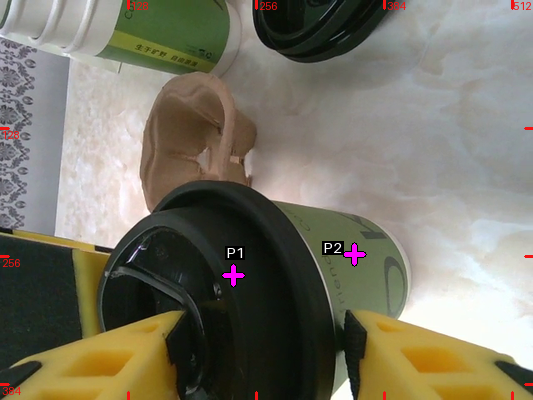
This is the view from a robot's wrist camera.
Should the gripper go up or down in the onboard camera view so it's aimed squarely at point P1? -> up
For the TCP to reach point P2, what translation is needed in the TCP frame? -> right by 2.9 centimeters, up by 0.8 centimeters, forward by 2.4 centimeters
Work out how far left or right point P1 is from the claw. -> left by 0.8 centimeters
